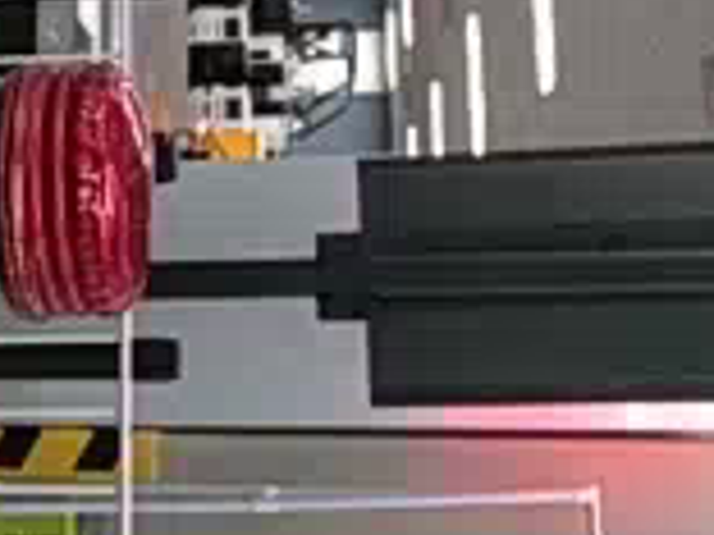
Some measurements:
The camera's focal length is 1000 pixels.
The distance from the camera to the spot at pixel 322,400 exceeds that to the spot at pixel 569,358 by 61 cm.
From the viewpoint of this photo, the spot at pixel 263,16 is 873 cm away.
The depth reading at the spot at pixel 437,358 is 133 cm.
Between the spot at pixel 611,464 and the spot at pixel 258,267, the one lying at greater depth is the spot at pixel 611,464.
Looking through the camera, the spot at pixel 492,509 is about 196 cm away.
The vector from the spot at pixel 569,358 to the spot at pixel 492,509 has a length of 69 cm.
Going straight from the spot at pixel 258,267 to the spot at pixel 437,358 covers 26 cm.
